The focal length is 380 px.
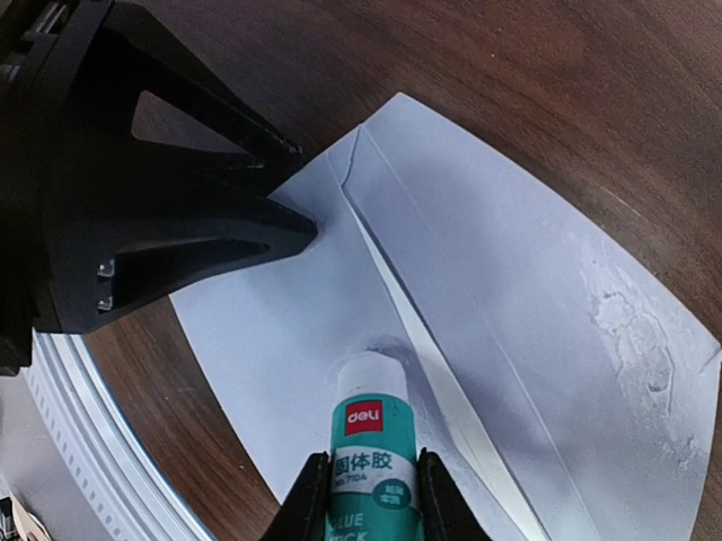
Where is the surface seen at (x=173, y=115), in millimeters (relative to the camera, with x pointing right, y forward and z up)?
(-93, 159, 74)

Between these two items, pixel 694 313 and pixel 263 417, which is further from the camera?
pixel 263 417

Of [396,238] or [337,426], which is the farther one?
[396,238]

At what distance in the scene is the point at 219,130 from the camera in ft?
0.341

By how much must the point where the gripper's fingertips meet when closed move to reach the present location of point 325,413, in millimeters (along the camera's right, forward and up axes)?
(-17, 40, 2)

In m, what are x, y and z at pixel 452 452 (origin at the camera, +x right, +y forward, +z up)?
(0.029, 0.116, -0.062)

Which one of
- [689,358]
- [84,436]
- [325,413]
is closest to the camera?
[689,358]

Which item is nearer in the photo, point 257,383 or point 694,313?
point 694,313

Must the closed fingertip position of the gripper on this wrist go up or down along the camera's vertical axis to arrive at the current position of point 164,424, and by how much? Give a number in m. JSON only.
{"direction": "down", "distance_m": 0.026}

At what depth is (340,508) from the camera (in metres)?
0.066

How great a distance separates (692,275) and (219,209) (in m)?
0.135

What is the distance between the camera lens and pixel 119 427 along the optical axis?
7.17 inches

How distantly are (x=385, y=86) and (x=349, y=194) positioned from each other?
0.133ft

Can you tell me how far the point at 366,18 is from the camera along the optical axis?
0.124 m

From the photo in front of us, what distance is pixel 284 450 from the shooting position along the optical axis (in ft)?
0.458

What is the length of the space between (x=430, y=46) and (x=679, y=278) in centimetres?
11.2

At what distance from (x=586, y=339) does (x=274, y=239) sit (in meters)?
0.097

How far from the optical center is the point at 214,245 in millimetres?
109

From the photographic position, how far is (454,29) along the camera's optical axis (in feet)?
0.371

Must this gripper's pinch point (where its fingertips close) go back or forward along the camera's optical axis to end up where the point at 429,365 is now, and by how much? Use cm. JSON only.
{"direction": "forward", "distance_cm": 2.7}

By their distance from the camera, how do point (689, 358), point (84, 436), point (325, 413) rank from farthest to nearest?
point (84, 436), point (325, 413), point (689, 358)

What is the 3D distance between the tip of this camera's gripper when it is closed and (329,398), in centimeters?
4.3

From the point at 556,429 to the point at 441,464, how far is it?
49mm

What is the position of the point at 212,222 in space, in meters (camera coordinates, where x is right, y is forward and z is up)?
(-0.034, 0.079, 0.010)

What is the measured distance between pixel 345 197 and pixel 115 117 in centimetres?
7.8

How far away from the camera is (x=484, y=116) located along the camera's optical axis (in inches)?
4.38

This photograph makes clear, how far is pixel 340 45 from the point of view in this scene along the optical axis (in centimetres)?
12.8
